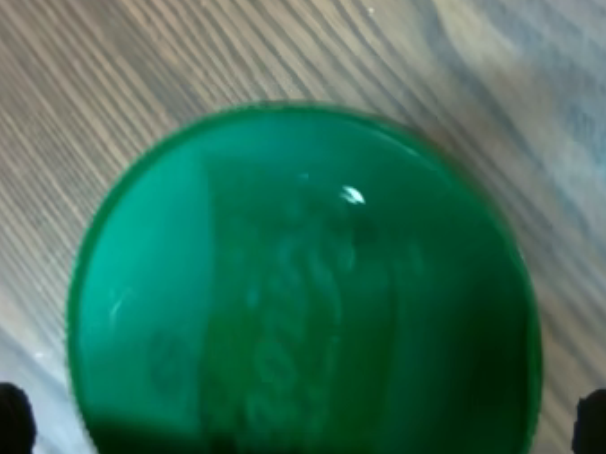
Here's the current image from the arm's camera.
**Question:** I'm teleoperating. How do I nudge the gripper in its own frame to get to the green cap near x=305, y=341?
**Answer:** The green cap near x=305, y=341 is 0.0 inches left, 1.0 inches up and 0.5 inches back.

